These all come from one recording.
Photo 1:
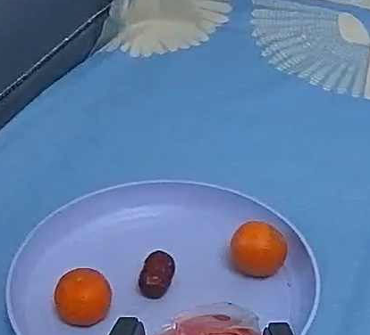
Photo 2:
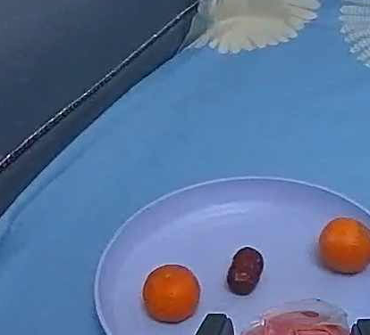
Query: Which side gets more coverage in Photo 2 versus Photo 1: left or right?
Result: left
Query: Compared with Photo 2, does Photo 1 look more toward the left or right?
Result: right
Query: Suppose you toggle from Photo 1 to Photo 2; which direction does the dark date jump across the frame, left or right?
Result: right
